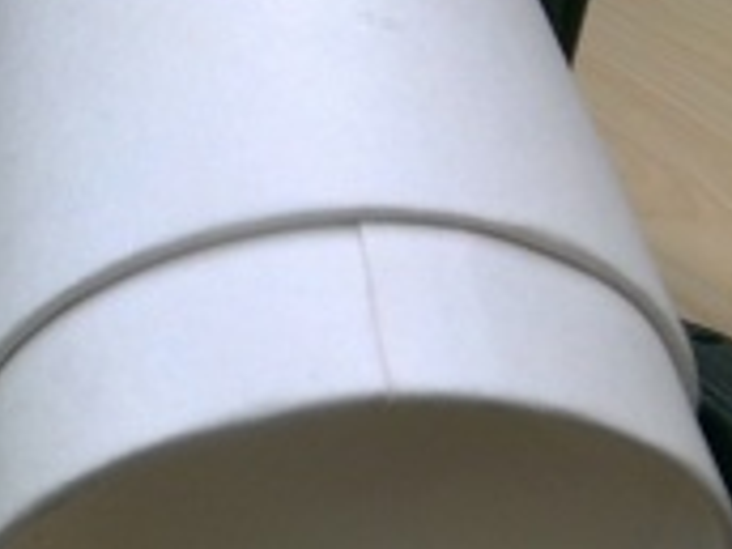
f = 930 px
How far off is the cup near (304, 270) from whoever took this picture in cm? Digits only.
5.8
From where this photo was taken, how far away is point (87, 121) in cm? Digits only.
6.7
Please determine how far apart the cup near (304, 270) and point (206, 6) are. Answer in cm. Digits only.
2.4
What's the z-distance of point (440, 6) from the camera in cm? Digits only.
7.7
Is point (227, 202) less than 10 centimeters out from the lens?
yes
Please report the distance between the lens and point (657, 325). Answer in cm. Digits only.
7.1
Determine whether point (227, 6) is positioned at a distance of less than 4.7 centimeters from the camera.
no
